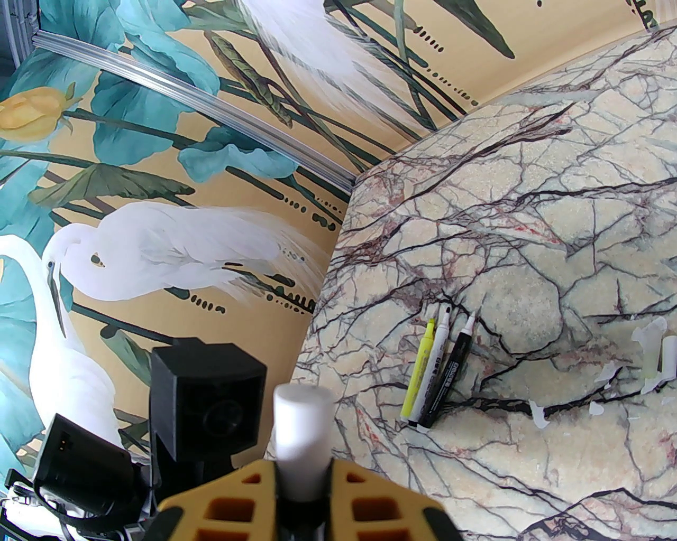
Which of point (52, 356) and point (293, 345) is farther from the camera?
point (293, 345)

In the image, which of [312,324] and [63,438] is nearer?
[63,438]

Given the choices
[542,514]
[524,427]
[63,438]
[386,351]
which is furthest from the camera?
[386,351]

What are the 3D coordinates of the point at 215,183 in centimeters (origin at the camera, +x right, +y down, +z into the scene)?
(-19.1, -19.3, 72.5)

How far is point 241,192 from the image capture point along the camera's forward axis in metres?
0.75

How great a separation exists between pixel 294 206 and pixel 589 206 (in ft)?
2.06

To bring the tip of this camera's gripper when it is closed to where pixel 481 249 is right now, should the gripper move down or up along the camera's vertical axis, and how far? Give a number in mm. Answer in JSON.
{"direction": "up", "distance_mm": 78}

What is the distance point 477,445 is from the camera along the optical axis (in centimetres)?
27.1

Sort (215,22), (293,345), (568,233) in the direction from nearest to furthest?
(568,233)
(215,22)
(293,345)

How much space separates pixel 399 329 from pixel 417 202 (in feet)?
0.69

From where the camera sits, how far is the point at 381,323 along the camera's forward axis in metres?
0.49

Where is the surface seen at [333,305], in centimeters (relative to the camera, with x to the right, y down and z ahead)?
(5.1, 5.7, 63.8)

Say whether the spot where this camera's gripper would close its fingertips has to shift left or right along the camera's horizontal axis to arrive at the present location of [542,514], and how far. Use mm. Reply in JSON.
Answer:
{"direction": "right", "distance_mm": 185}

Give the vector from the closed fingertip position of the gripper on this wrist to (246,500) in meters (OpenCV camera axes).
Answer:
(-0.015, 0.001, -0.024)

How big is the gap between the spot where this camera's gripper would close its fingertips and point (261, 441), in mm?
676

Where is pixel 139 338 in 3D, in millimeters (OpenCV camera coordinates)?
(-316, 124, 622)

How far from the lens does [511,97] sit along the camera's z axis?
0.41m

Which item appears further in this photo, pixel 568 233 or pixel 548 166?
pixel 548 166

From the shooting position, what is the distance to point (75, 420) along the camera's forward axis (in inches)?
21.21

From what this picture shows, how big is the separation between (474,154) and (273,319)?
50.4 centimetres

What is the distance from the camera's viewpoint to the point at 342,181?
838 millimetres

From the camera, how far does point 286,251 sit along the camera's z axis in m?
0.77

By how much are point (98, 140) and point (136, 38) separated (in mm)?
238

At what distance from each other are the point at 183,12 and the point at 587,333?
0.74 meters

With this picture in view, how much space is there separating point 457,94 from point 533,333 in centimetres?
41.9

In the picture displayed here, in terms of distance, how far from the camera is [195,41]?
0.55 m

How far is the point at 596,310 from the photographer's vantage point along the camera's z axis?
0.712 ft
